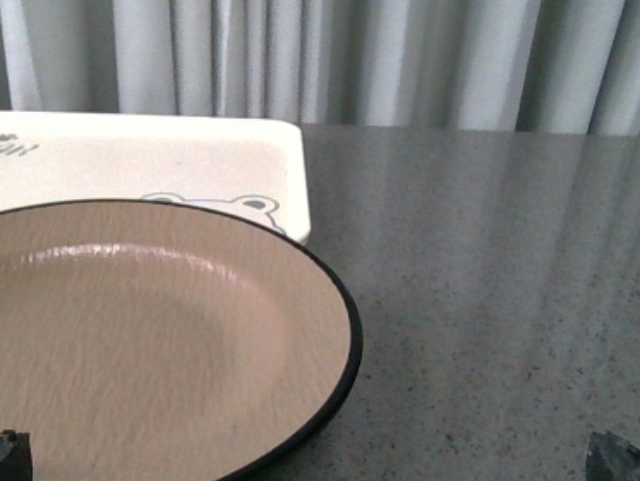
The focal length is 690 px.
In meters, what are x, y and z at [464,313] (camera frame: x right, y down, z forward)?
(0.080, 0.041, 0.391)

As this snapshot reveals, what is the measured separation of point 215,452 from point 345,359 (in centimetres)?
6.4

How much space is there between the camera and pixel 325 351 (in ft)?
0.87

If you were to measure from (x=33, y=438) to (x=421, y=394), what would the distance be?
0.17 metres

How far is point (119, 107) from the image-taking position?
723 mm

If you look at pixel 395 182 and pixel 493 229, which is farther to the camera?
pixel 395 182

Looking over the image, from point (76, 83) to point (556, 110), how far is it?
0.50m

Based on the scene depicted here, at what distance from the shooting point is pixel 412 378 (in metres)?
0.33

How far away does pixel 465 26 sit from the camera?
720 mm

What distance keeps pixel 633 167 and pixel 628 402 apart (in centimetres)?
37.6

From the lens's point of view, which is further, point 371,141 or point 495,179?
point 371,141

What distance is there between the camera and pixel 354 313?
288mm

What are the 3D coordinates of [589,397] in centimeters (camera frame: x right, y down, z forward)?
(12.5, 7.4, 32.9)

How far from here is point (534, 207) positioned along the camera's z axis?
0.55m

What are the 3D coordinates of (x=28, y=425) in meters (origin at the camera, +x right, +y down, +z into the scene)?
(-0.113, 0.072, 0.250)

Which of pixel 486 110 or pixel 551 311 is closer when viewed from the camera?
pixel 551 311

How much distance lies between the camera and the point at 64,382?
0.27 m

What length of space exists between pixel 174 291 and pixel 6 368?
3.50 inches

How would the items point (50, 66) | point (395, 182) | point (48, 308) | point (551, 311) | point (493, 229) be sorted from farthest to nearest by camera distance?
point (50, 66), point (395, 182), point (493, 229), point (551, 311), point (48, 308)

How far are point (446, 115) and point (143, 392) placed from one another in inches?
22.36

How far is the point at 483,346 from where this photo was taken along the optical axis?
0.36 meters

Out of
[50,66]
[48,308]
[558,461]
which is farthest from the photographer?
[50,66]

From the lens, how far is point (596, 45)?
27.61 inches
